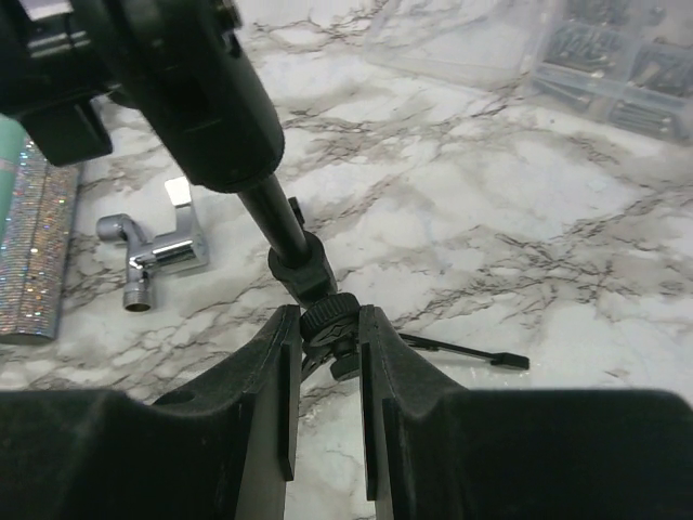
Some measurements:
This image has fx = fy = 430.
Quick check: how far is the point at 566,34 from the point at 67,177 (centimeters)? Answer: Close to 43.1 cm.
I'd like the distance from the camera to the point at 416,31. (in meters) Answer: Its depth is about 0.386 m.
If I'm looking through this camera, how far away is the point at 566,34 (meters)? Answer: Looks like 0.361 m.
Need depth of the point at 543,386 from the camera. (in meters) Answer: Roughly 0.265 m from the viewpoint.
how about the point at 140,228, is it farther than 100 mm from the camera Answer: Yes.
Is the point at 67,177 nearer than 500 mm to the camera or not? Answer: Yes.
